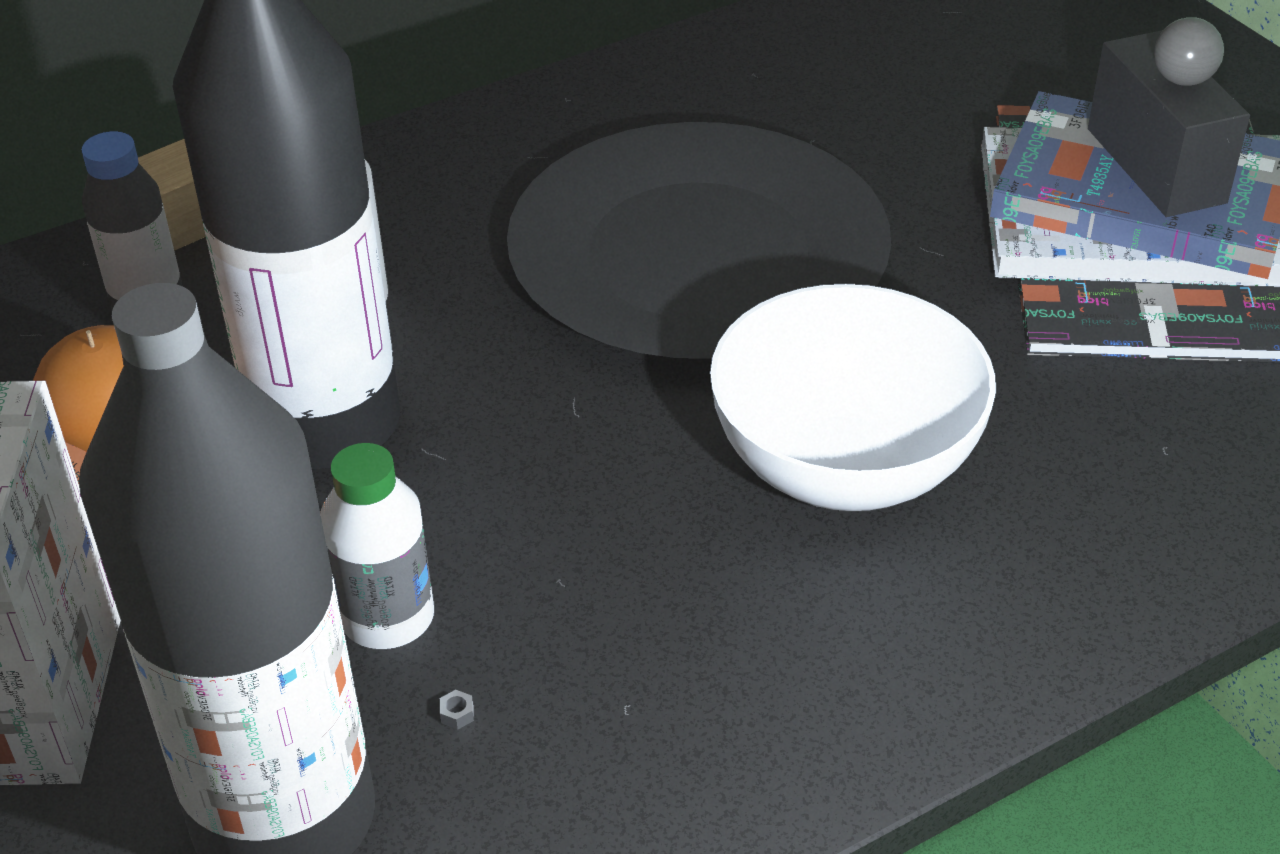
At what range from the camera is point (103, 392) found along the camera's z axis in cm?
100.0

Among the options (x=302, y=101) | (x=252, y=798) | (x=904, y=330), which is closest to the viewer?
(x=252, y=798)

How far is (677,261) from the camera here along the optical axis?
1170mm

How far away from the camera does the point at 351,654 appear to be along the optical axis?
37.34 inches

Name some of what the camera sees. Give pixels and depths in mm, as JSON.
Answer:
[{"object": "plate", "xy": [690, 232], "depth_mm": 1192}, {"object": "bowl", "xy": [851, 394], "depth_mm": 1072}]

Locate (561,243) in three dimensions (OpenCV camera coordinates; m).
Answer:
(-0.050, -0.117, 1.176)

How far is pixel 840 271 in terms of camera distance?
3.769ft

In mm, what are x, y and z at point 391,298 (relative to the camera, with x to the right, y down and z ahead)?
(-155, -80, 1154)

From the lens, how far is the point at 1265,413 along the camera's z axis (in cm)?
106.7

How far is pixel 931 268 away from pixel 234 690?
583mm

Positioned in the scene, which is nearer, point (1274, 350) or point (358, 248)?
point (358, 248)

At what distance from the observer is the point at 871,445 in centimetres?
104.8

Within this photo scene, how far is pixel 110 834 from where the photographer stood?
87.2 centimetres

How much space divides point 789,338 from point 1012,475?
14.8cm

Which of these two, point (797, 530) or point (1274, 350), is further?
point (1274, 350)

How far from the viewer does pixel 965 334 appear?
3.366ft

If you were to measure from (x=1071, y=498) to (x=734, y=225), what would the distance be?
0.302 metres

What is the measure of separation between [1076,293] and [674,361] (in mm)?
252
